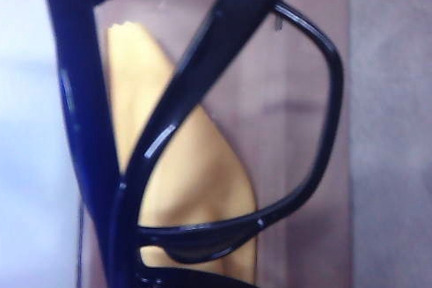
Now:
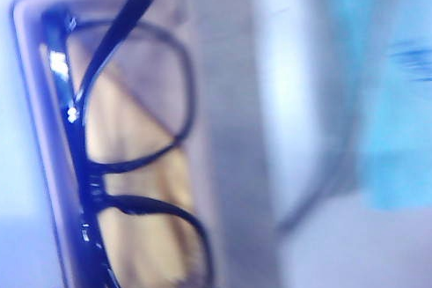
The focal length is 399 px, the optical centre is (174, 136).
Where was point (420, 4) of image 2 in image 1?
out of view
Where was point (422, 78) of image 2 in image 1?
out of view
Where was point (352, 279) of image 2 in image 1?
out of view
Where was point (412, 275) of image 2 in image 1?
out of view
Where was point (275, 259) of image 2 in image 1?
out of view
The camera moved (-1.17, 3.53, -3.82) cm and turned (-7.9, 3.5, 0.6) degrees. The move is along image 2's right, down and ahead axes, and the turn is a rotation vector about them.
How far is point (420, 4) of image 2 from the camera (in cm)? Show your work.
Match in image 1: out of view, so can't triangulate
Depth ≈ 14.7 cm
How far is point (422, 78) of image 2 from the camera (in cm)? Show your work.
Match in image 1: out of view, so can't triangulate
Depth ≈ 15.3 cm
